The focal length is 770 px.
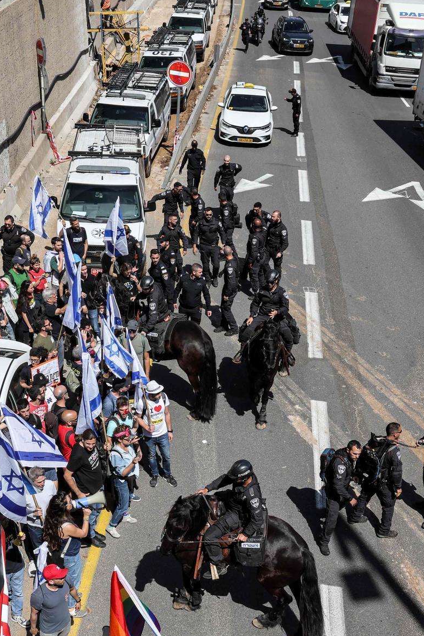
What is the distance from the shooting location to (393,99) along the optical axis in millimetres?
30340

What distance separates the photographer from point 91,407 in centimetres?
892

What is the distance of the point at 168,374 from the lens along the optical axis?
1221 cm

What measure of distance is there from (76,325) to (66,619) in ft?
15.1

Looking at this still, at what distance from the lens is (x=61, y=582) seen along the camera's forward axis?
21.2 ft

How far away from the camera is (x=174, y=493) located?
31.4ft

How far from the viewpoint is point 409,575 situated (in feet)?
27.9

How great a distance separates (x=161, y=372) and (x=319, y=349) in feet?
9.25

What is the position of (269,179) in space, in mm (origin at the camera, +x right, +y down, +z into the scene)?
(1557, -3756, 21388)

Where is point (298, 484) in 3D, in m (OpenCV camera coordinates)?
(1.11, 2.14, 9.80)

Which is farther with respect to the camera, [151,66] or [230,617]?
[151,66]

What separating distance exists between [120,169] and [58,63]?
10.4m

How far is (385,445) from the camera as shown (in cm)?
860

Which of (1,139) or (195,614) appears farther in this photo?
(1,139)

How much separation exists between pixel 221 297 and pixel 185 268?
7.78ft

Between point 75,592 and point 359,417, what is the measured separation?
543 centimetres

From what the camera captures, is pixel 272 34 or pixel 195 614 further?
pixel 272 34

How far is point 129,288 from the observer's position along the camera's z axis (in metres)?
12.5

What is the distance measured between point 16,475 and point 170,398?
14.1 ft

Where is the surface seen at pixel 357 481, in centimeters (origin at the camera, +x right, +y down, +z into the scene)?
(172, 194, 911)

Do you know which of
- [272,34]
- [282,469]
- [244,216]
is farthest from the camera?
[272,34]

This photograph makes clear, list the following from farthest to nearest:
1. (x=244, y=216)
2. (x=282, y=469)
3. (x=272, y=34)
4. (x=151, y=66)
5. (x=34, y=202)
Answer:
(x=272, y=34)
(x=151, y=66)
(x=244, y=216)
(x=34, y=202)
(x=282, y=469)

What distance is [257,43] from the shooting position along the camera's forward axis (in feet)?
122
